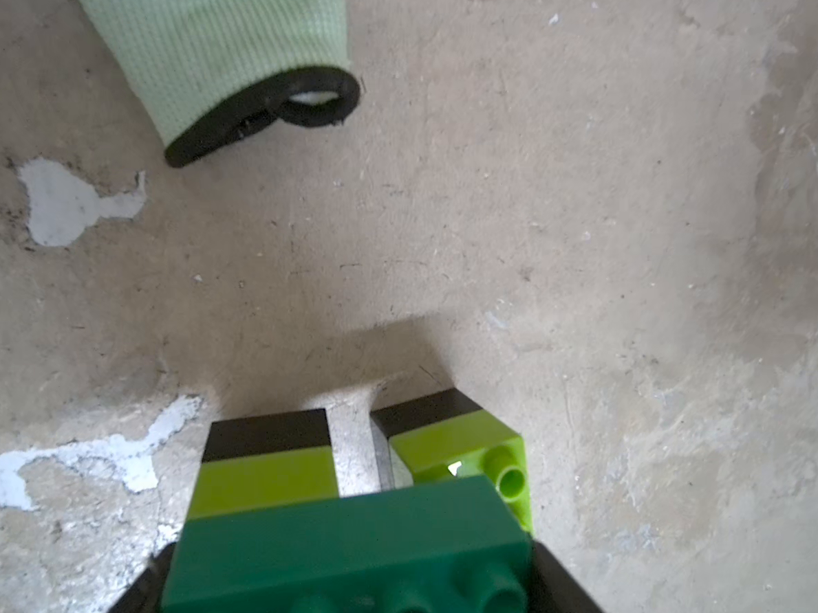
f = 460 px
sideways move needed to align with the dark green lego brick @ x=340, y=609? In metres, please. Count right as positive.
-0.003
